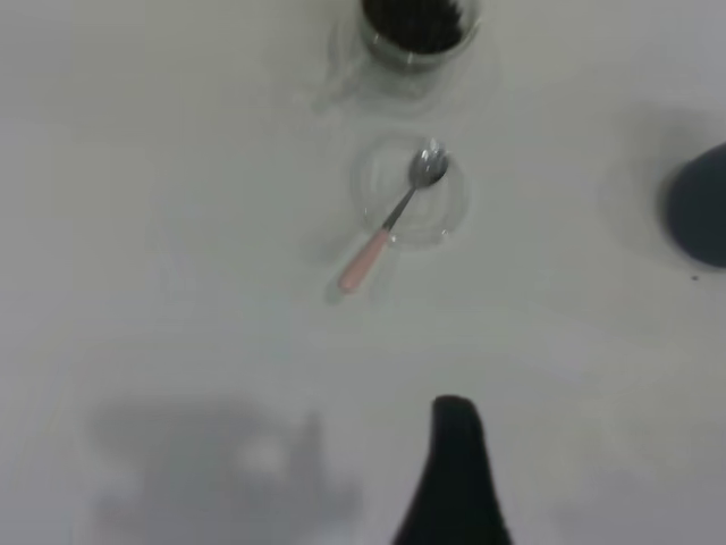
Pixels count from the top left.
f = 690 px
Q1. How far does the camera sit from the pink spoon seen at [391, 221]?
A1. 0.502 m.

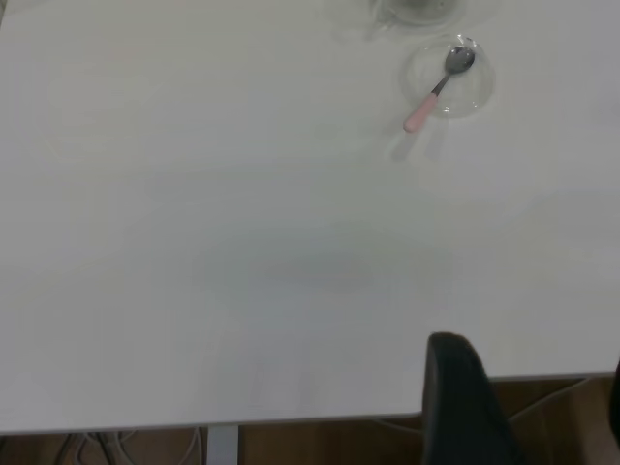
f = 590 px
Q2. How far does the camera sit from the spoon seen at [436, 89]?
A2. 0.567 m.

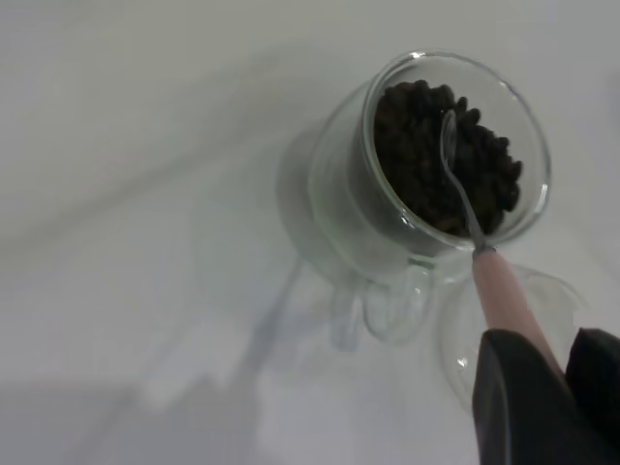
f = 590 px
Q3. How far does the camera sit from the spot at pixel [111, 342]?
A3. 0.256 m.

